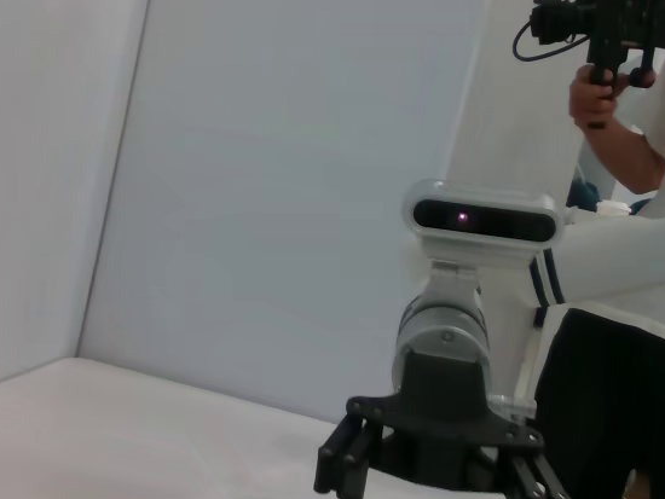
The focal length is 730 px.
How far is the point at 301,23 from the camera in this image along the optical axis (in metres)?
0.83

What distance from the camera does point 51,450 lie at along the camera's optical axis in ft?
2.08

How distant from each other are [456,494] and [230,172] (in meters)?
0.43

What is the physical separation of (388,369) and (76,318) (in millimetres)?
372

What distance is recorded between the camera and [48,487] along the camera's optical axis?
0.57 metres

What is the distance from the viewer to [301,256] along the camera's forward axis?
858 mm

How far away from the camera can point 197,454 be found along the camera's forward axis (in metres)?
0.70

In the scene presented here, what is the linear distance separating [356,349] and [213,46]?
387mm

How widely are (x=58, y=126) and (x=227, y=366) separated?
0.34 meters

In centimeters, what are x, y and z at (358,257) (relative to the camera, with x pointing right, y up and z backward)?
(3.0, -1.0, -85.3)

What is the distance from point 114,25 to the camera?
0.79 metres

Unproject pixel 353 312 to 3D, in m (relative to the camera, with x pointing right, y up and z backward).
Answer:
(0.025, -0.074, -0.861)

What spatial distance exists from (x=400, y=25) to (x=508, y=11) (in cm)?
110.7

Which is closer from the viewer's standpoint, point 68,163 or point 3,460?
point 3,460

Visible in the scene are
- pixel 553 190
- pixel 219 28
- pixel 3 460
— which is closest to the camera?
pixel 3 460

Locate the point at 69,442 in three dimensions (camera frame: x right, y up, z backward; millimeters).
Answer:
(-234, -172, -657)

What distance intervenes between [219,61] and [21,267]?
316 millimetres

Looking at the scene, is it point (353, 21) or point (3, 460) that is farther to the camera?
point (353, 21)

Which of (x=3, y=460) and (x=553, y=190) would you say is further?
(x=553, y=190)

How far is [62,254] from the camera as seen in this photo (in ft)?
2.61

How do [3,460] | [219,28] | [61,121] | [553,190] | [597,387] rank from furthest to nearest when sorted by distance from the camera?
1. [553,190]
2. [597,387]
3. [219,28]
4. [61,121]
5. [3,460]

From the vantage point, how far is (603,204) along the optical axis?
1845 mm

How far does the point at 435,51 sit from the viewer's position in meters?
0.82
